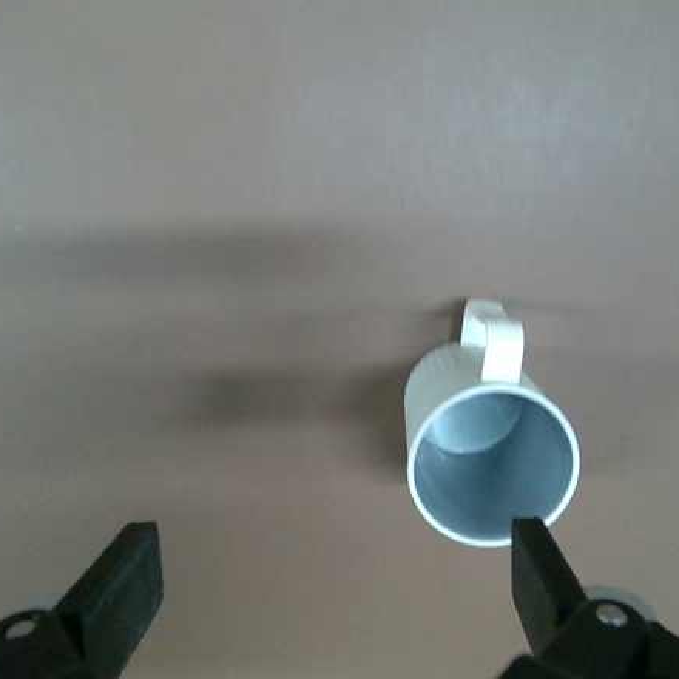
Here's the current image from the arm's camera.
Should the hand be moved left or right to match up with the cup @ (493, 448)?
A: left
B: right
B
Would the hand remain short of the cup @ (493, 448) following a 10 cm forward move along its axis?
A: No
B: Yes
B
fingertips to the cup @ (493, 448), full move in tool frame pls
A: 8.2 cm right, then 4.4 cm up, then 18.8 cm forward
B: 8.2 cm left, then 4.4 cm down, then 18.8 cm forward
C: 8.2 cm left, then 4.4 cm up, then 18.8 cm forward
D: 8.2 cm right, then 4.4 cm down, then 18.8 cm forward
D
